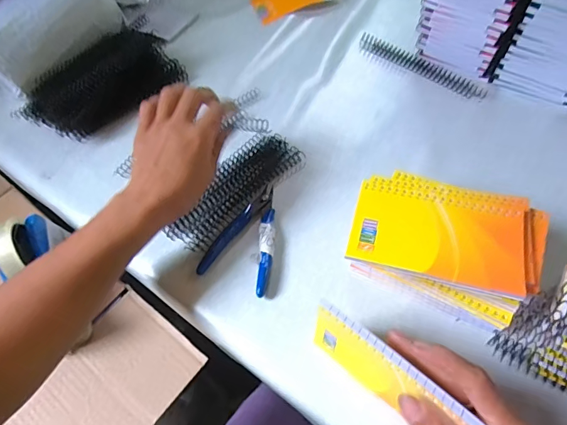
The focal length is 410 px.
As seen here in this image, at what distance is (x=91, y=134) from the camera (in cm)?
51.8

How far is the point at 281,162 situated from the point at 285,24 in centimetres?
27.5

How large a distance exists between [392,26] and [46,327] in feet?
1.92

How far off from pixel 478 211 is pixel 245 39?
428mm

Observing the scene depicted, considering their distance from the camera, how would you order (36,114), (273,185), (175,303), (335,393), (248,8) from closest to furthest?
(335,393) < (175,303) < (273,185) < (36,114) < (248,8)

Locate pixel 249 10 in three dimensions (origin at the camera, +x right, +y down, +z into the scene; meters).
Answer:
(-0.053, -0.317, 0.640)

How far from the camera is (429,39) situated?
51.4 centimetres

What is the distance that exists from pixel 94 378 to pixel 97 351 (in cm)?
3.0

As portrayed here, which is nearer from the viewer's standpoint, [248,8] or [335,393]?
[335,393]

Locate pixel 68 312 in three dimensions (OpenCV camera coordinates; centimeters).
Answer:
(-16.3, 7.6, 30.8)

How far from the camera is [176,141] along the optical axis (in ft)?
1.16

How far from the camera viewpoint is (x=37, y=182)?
18.94 inches

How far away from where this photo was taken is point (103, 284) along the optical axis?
1.080 ft

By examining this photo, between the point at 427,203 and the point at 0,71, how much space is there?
507 mm

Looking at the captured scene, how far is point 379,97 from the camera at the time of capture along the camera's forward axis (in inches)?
20.29

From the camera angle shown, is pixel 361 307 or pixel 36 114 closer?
pixel 361 307

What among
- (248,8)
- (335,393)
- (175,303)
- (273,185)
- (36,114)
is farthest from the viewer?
(248,8)

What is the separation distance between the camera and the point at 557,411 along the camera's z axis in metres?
0.30

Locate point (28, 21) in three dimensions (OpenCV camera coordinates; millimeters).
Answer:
(-308, -231, 489)

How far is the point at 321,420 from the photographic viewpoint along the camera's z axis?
33.2 centimetres

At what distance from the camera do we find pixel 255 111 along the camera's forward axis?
508mm

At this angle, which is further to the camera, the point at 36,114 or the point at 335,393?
the point at 36,114
